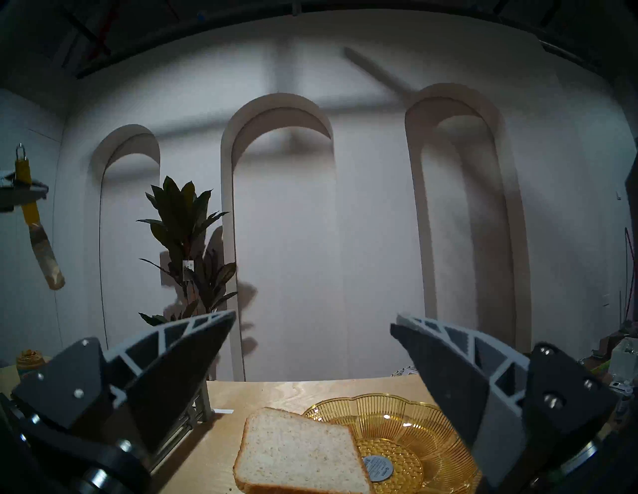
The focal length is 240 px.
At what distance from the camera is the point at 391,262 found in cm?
153.9

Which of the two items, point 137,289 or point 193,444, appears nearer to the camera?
point 193,444

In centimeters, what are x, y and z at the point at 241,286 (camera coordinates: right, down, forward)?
(-55.0, 29.2, 178.4)

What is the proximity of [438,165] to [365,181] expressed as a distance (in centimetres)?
63.7

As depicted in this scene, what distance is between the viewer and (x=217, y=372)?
61.59 inches

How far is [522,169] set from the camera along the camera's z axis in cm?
150.5

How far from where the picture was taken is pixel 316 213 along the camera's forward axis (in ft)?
5.816

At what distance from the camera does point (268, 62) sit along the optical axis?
1673 millimetres

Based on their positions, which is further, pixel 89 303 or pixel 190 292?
pixel 89 303

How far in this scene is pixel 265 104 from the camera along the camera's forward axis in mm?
1750

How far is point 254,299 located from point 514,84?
265.0cm

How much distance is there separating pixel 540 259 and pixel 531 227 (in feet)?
0.764

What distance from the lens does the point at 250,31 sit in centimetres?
170.6

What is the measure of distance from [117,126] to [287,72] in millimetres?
1484

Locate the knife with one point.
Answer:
(34, 220)

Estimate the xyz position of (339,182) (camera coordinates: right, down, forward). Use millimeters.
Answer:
(158, -428, 1587)

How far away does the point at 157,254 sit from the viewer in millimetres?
1813
